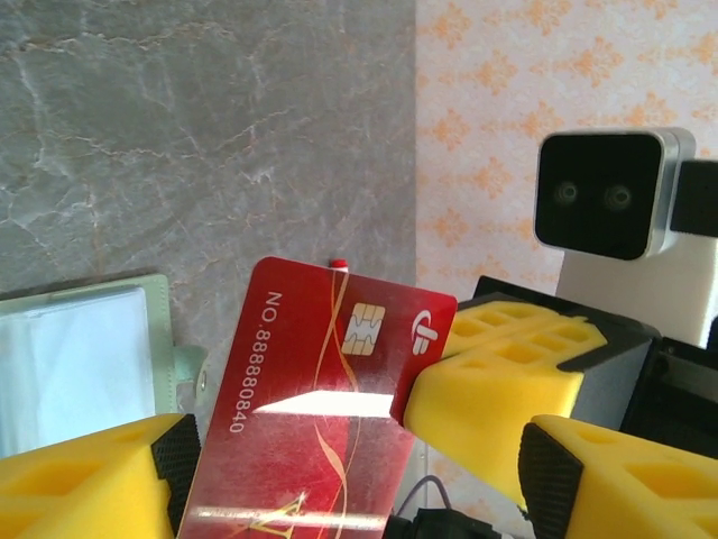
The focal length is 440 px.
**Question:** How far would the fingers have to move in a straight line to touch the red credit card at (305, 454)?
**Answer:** About 0.013 metres from the red credit card.

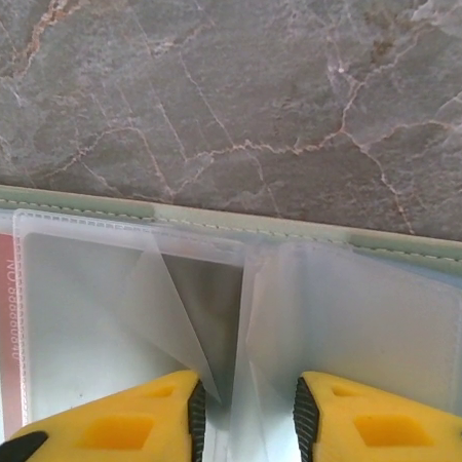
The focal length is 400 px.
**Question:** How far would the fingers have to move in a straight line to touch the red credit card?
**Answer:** About 0.073 metres from the red credit card.

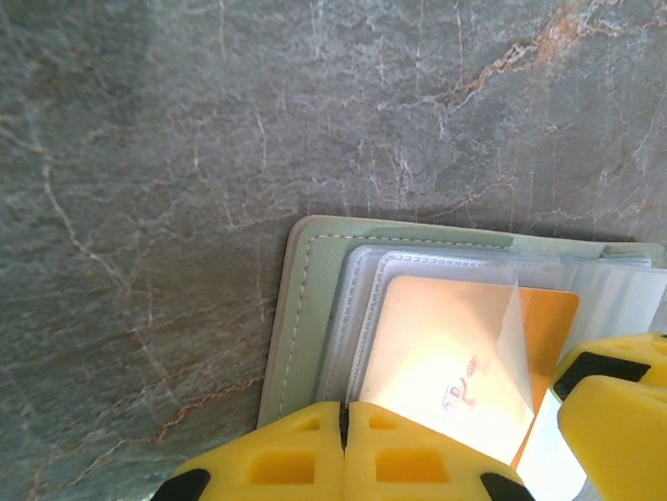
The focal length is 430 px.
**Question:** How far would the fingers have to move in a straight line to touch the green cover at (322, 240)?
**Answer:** About 0.041 metres from the green cover.

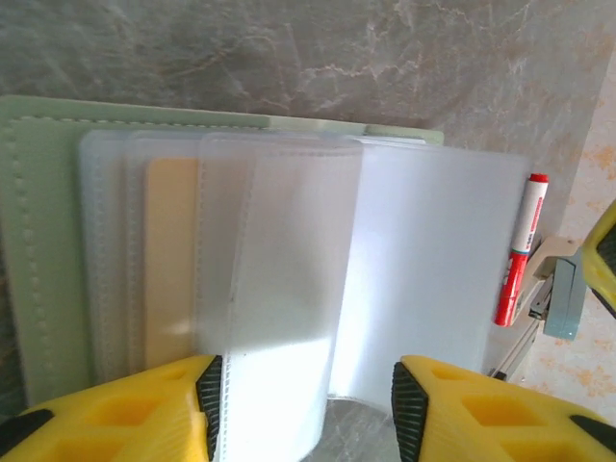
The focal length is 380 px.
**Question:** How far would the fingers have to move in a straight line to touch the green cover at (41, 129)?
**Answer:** About 0.076 metres from the green cover.

